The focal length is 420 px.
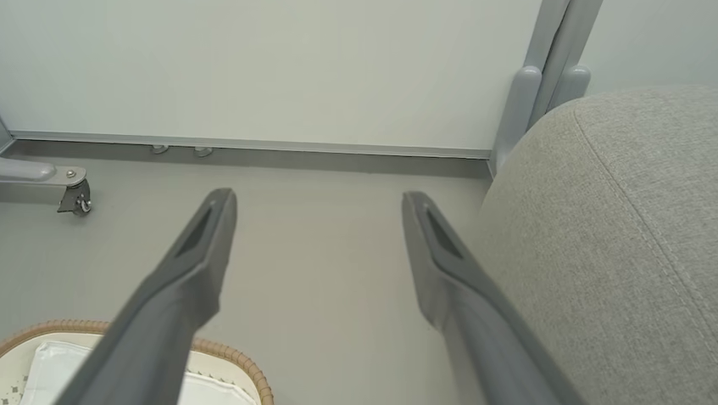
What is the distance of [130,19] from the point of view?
1.904 feet

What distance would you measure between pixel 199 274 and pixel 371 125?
2.138 ft

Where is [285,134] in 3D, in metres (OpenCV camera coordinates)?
(-0.131, -0.121, 0.729)

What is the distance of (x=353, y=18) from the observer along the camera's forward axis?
586 millimetres

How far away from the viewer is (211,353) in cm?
38.7

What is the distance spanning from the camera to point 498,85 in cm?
66.2

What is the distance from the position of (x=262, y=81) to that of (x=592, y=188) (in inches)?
19.72

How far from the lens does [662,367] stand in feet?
0.796

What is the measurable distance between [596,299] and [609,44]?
0.486 m

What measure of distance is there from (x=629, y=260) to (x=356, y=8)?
45.9 centimetres

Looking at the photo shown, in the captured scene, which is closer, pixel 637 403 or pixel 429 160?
pixel 637 403

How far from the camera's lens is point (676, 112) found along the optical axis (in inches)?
13.63

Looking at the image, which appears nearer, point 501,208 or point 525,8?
point 501,208

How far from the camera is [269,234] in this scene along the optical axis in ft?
2.244

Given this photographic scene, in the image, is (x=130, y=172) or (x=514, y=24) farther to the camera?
(x=130, y=172)

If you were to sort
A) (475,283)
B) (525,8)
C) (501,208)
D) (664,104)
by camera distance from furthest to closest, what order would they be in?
(525,8) > (501,208) > (664,104) > (475,283)

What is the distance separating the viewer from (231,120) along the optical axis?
711mm

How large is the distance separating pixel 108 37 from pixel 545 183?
648mm

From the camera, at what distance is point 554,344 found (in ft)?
1.034

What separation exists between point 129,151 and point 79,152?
0.367 ft

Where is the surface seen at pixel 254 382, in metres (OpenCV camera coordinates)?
(-0.092, 0.158, 0.371)

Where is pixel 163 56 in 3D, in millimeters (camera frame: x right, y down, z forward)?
(-316, -236, 623)

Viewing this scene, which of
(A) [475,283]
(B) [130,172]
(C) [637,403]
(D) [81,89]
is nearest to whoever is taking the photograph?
(A) [475,283]
